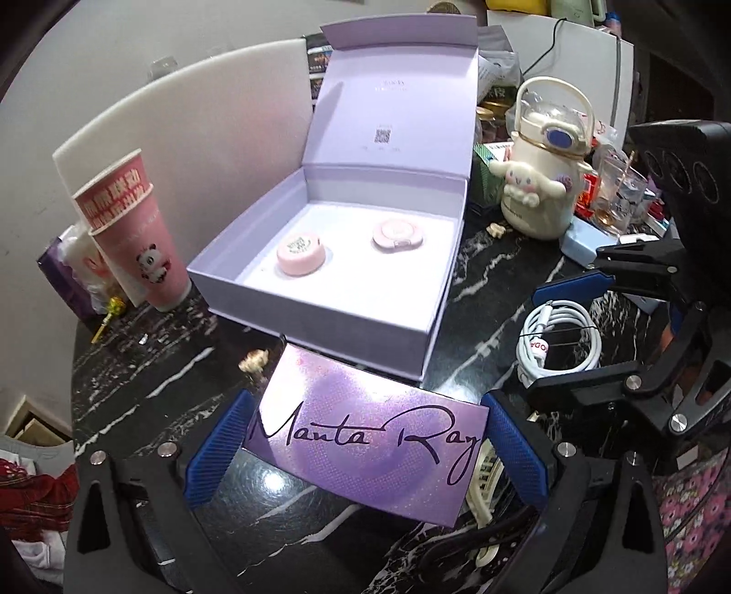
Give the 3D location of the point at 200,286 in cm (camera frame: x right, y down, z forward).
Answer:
(-15.5, -2.2, 23.3)

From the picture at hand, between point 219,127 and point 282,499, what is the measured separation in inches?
14.72

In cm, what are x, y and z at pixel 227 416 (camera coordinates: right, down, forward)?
(-4.8, 3.8, 8.6)

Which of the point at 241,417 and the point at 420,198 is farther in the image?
the point at 420,198

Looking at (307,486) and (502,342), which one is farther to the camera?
(502,342)

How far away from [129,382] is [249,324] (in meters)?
0.159

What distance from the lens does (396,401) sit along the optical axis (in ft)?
0.336

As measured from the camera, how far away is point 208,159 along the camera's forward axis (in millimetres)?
262

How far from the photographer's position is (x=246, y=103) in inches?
9.82

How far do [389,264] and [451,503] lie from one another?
0.230 meters

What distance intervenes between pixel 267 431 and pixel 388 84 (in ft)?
1.326

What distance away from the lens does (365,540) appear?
13.0cm

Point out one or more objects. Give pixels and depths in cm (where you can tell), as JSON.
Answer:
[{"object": "pink round tin", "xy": [300, 252], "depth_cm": 26.8}, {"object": "flatter pink disc", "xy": [396, 234], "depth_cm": 29.2}, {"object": "glass", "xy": [617, 192]}, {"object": "open lilac gift box", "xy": [337, 315], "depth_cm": 17.8}, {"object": "cream character bottle", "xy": [539, 192], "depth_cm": 23.0}]

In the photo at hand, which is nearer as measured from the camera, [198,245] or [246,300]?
[246,300]

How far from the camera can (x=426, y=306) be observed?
24.2 centimetres

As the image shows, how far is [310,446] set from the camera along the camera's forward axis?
0.095 m

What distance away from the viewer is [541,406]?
9.9cm

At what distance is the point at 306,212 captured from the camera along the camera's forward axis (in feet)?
1.195
